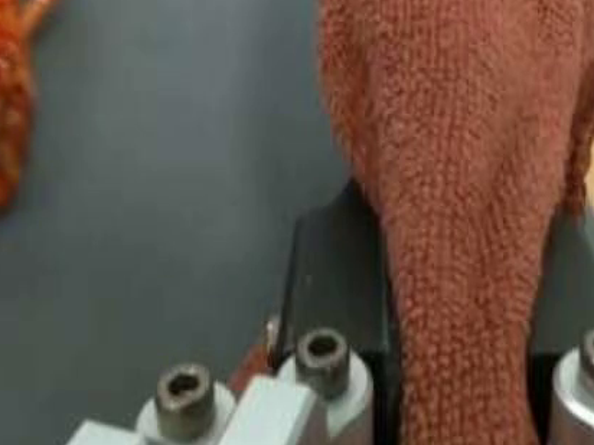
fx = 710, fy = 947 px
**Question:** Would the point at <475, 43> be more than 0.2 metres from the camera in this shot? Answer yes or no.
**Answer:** No.

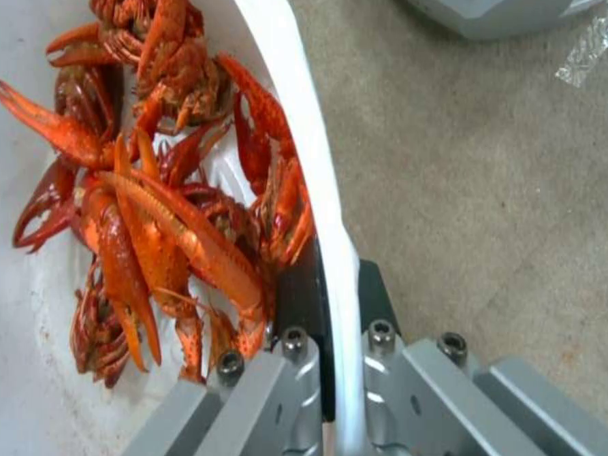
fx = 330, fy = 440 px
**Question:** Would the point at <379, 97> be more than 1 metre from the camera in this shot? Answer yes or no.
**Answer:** No.

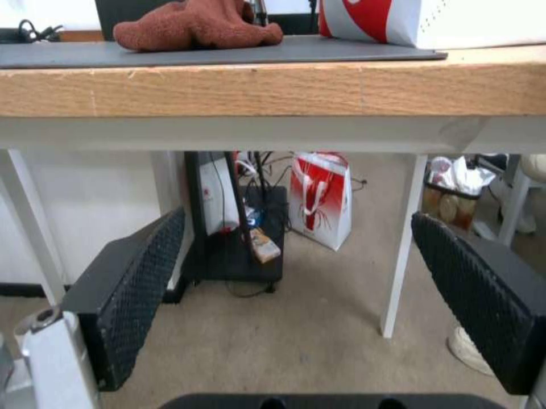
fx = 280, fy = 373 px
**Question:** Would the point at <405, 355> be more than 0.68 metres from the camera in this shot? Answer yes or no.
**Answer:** Yes.

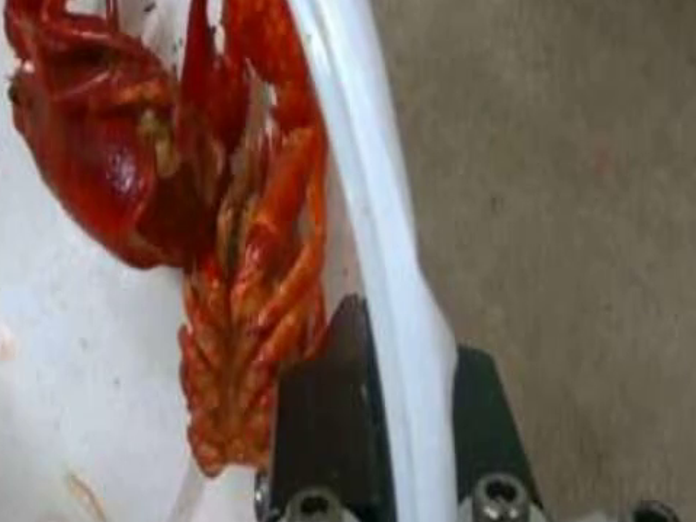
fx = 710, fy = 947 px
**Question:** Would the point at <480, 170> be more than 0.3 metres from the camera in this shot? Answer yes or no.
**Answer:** Yes.

